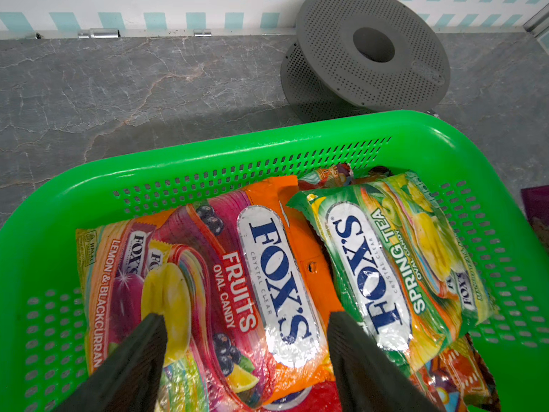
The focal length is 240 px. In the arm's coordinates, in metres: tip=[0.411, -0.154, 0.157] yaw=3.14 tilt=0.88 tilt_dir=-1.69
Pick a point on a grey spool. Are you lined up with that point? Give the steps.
Grey spool: pixel (373, 52)
Spot straight below the gripper: (230, 319)
Offset right in the image: about 0.181 m
Offset up in the image: about 0.283 m
Image right, in the arm's axes = (cos(yaw), sin(yaw)) = (cos(3.14), sin(3.14)) = (-1.000, 0.002)
Image up, in the arm's axes = (-sin(yaw), cos(yaw)) = (-0.002, -1.000)
Move = offset right * image right + offset up * image up = 0.181 * (-1.000, 0.002) + 0.283 * (-0.002, -1.000) = (-0.182, -0.283) m
New position = tip + move = (0.411, -0.154) + (-0.182, -0.283) = (0.229, -0.437) m
Length of the move = sqrt((-0.182)^2 + (-0.283)^2) = 0.336 m
Lined up (within 0.02 m)? 0.336 >= 0.02, so no
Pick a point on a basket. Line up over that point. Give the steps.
Basket: pixel (25, 368)
Spot straight below the gripper: (230, 319)
Offset right in the image: about -0.112 m
Offset up in the image: about -0.022 m
Image right, in the arm's axes = (cos(yaw), sin(yaw)) = (cos(3.14), sin(3.14)) = (-1.000, 0.002)
Image up, in the arm's axes = (-sin(yaw), cos(yaw)) = (-0.002, -1.000)
Move = offset right * image right + offset up * image up = -0.112 * (-1.000, 0.002) + (-0.022) * (-0.002, -1.000) = (0.112, 0.022) m
New position = tip + move = (0.411, -0.154) + (0.112, 0.022) = (0.523, -0.132) m
Length of the move = sqrt(0.112^2 + 0.022^2) = 0.114 m
Already lined up (within 0.02 m)? 0.114 >= 0.02, so no
